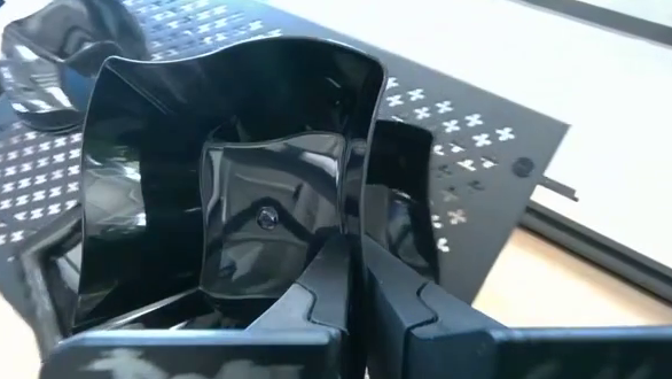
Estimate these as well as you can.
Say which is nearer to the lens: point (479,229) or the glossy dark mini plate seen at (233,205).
the glossy dark mini plate seen at (233,205)
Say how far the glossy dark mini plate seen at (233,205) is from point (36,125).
15.7 cm
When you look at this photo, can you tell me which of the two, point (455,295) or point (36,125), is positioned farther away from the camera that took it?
point (36,125)
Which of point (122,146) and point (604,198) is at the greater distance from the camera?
point (604,198)
